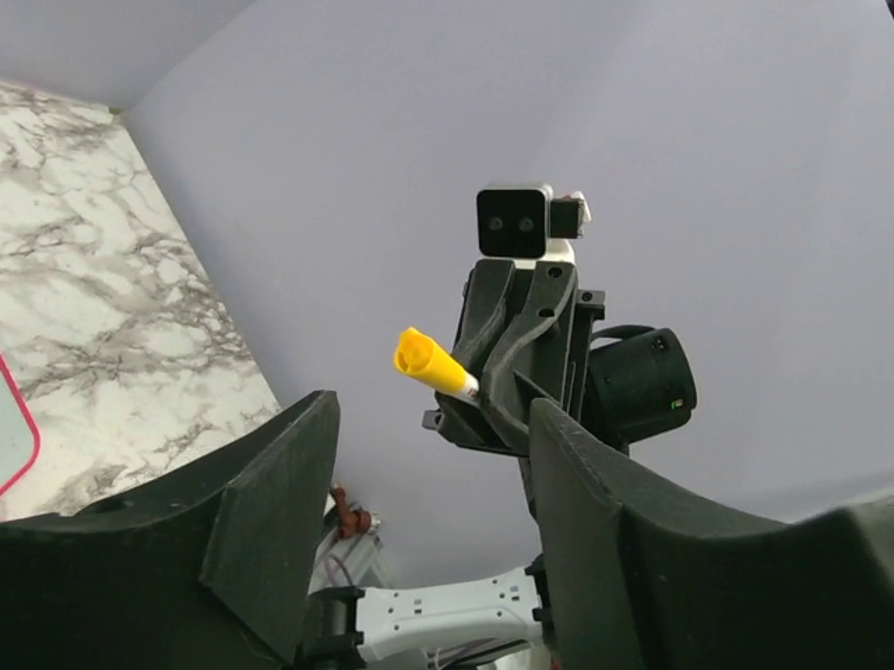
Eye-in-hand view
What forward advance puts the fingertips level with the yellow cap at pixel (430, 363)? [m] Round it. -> 0.01 m.
